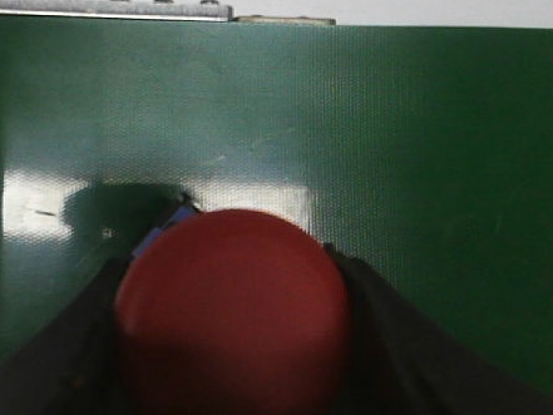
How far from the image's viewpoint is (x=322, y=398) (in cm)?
10.8

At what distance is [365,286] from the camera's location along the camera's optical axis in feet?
0.363

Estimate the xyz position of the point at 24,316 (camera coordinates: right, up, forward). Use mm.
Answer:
(-72, -31, 174)

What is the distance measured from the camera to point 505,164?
20.2cm

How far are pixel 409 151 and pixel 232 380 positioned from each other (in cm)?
11.6

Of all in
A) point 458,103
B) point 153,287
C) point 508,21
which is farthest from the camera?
point 508,21

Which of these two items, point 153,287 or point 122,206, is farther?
point 122,206

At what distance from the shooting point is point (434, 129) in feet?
0.648

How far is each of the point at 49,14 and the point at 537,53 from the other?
15.4 cm

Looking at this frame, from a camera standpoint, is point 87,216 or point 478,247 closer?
point 87,216

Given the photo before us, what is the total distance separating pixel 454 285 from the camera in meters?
0.199

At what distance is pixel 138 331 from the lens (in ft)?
0.335

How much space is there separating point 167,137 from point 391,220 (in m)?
0.074

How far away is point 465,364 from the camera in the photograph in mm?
87

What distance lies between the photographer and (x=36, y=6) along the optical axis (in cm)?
17.3

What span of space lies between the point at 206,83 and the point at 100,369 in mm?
109

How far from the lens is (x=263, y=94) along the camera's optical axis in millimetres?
187

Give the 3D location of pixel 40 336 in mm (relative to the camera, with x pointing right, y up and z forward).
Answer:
(-34, -19, 90)

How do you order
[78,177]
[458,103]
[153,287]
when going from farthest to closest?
[458,103] > [78,177] > [153,287]

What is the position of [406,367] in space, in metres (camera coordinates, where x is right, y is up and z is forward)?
(0.018, -0.022, 0.088)

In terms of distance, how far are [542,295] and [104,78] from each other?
15.1 centimetres
